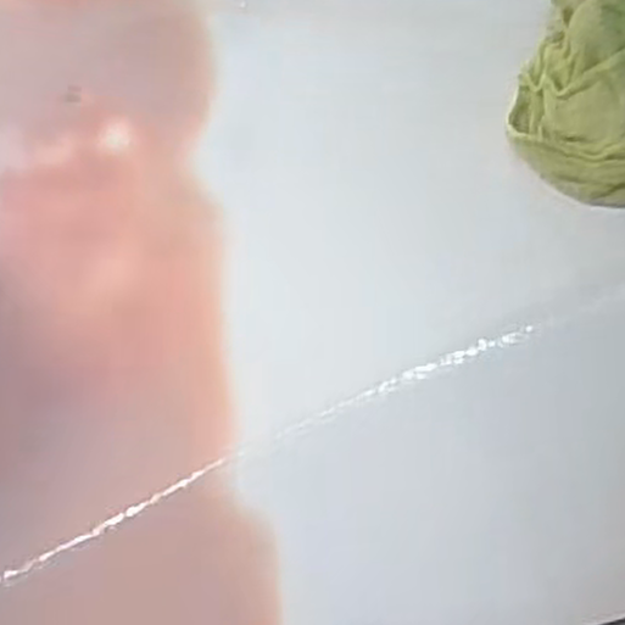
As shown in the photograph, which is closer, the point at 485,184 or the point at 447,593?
the point at 447,593

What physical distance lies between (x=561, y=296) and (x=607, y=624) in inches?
5.70

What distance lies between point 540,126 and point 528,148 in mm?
12

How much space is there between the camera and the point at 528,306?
0.452 metres

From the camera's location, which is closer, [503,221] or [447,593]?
[447,593]

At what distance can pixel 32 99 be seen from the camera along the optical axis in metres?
0.466

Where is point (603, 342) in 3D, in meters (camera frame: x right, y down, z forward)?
(0.135, 0.014, 0.442)

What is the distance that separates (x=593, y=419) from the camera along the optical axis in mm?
434

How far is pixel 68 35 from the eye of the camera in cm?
48.1

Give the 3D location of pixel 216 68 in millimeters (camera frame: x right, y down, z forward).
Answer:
(-46, -119, 478)

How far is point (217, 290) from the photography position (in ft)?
1.412

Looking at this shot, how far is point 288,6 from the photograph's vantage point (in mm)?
495

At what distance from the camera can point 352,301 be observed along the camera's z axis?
45.7 centimetres

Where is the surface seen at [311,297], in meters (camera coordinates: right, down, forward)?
(0.000, -0.007, 0.457)

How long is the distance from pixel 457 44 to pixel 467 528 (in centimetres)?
24.2

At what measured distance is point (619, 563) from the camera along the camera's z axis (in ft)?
1.359

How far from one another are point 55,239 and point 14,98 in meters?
0.080

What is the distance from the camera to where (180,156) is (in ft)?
1.499

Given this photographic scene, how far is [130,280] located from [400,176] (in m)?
0.135
